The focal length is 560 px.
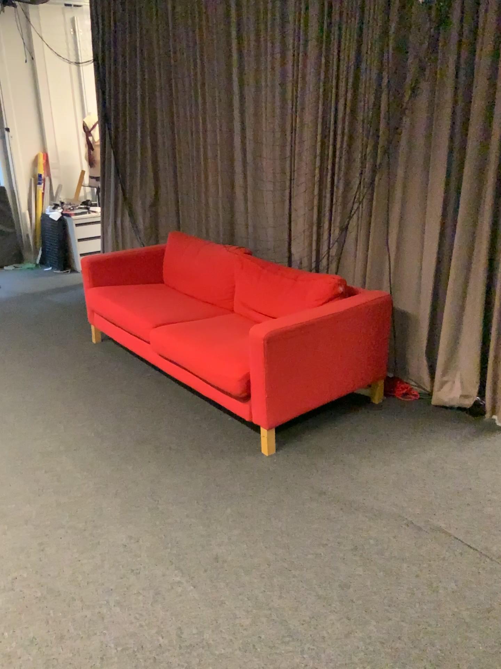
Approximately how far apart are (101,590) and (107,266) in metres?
2.56

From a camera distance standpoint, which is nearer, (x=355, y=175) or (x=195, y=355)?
(x=195, y=355)

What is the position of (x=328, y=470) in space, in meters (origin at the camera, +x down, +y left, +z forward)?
(0.65, -0.36, 2.53)

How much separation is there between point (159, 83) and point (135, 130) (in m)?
0.47

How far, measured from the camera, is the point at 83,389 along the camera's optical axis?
3.37 meters

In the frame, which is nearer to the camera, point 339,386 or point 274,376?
point 274,376

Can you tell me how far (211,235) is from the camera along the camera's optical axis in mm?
4453

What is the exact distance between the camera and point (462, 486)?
2381mm

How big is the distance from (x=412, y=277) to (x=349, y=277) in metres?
0.39

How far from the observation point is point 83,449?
2.74 m

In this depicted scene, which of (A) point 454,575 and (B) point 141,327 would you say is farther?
(B) point 141,327

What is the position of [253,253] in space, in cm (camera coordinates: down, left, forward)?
(-55, -3, 412)

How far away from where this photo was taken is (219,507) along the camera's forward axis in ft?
7.58

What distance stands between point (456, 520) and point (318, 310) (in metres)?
1.07

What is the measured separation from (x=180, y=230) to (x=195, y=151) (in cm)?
68

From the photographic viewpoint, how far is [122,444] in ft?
9.11

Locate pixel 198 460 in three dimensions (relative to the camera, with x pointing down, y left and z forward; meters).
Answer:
(0.63, 0.24, 2.64)

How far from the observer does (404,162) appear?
295 centimetres

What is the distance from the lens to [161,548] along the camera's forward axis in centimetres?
208

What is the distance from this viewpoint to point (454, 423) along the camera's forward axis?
290cm

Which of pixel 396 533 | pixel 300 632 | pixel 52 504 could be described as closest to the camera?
pixel 300 632

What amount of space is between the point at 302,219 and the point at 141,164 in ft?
6.58

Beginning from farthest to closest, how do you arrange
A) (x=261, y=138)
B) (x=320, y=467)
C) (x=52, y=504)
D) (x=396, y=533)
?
(x=261, y=138)
(x=320, y=467)
(x=52, y=504)
(x=396, y=533)
